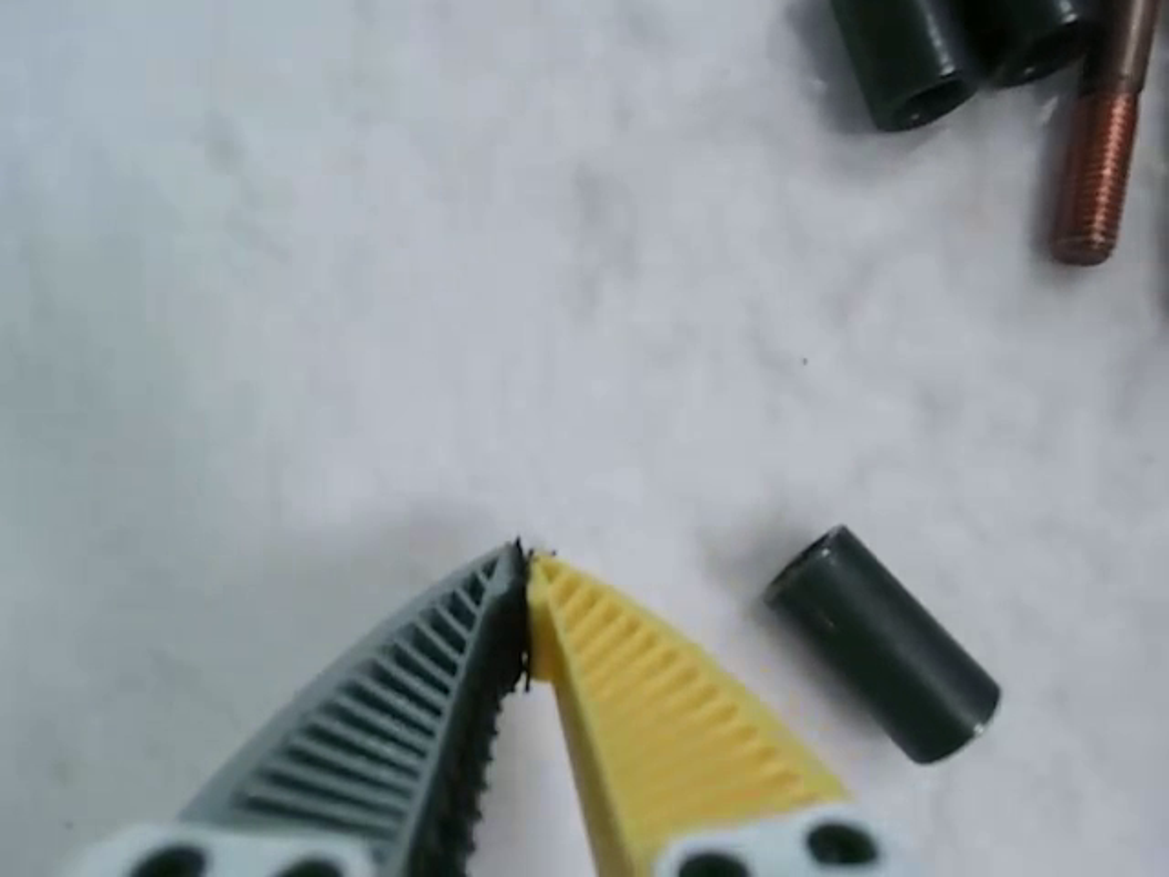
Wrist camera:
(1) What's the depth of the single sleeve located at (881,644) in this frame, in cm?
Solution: The depth of the single sleeve located at (881,644) is 12.3 centimeters.
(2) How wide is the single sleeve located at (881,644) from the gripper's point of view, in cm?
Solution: A grasp on the single sleeve located at (881,644) requires a jaw opening of about 1.6 centimeters.
